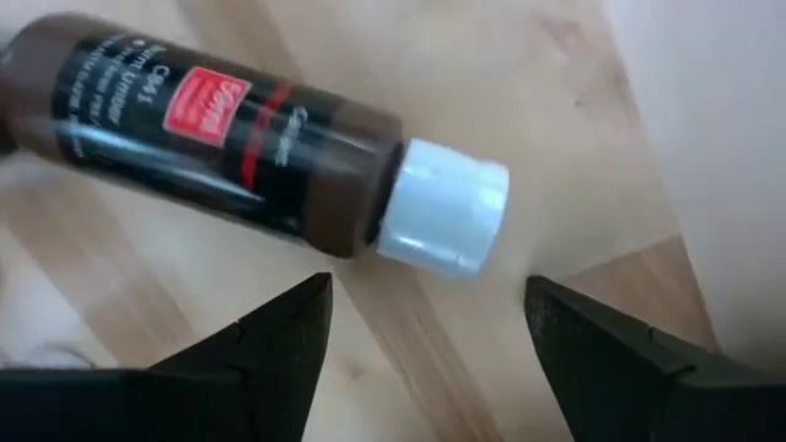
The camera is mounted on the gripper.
Reading the photo left to right like a line of English text, do you come to the brown paint bottle seen at (222, 123) before or after the photo's centre?
before

Panning which way, right or left, would be sensible if you want the brown paint bottle seen at (222, 123) centred in the shot?
left

